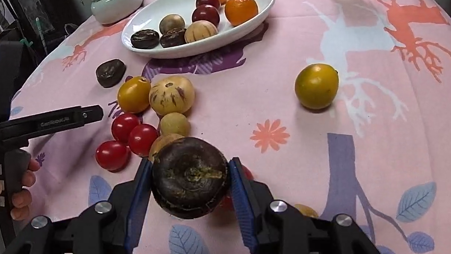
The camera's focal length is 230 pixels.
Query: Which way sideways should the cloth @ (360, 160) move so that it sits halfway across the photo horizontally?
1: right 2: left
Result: 2
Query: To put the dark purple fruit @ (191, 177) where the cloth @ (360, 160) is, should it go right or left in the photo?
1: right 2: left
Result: 1
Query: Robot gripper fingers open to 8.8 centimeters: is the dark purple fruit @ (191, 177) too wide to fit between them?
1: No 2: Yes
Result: 1
